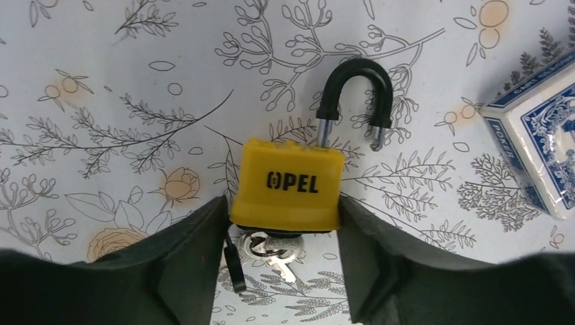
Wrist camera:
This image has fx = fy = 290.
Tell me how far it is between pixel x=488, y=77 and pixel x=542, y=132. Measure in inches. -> Just about 1.3 in.
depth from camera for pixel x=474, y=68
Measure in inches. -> The depth is 5.3 in.
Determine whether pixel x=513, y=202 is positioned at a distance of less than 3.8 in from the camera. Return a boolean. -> false
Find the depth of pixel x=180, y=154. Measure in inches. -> Pixel x=180, y=154 sits about 5.6 in away.
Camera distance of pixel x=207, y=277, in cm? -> Roughly 10.3 cm.
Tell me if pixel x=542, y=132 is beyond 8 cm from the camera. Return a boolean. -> true
